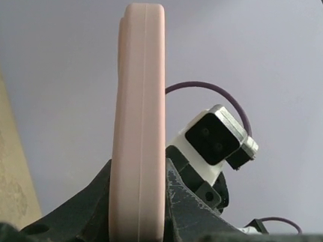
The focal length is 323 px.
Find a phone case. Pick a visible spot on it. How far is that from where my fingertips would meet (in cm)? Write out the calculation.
Where the fingertips would meet: pixel (142, 164), depth ≈ 14.8 cm
Phone case: pixel (139, 145), depth ≈ 7.5 cm
Ahead = object depth - fingertip depth = 7.5 - 14.8 = -7.3 cm
Right of the fingertips ≈ 0.3 cm
Down from the fingertips ≈ -1.7 cm
Total distance = sqrt(ahead^2 + right^2 + down^2) = sqrt((-7.3)^2 + 0.3^2 + (-1.7)^2) = 7.5 cm
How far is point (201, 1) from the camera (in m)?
0.915
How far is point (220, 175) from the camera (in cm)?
34.3
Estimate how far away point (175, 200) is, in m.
0.092
